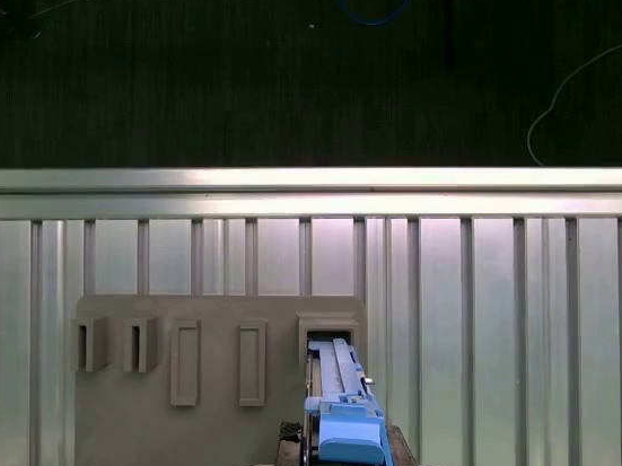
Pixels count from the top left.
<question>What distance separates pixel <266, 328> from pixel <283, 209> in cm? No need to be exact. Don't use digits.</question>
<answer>Nine centimetres</answer>
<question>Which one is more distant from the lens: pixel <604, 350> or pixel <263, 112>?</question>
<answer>Pixel <263, 112></answer>
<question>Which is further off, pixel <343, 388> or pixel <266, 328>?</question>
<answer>Pixel <266, 328></answer>
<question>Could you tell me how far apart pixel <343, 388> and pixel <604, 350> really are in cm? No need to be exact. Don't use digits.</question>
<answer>Twenty-six centimetres</answer>
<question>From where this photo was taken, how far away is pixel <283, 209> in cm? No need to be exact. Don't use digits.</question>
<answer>Thirty-three centimetres</answer>
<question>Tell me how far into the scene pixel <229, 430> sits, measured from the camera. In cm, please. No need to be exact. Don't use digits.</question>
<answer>Thirty-one centimetres</answer>
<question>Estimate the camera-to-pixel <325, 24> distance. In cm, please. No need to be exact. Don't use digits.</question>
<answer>One hundred fifteen centimetres</answer>
